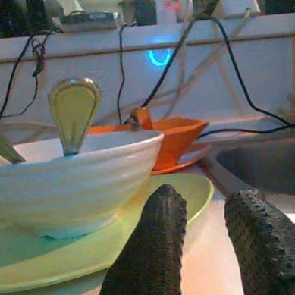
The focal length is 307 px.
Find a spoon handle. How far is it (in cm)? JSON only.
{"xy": [73, 110], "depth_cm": 18.1}
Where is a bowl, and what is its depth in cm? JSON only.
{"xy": [59, 185], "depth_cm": 18.3}
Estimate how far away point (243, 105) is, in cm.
64.9
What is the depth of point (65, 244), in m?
0.21
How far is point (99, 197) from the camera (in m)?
0.21
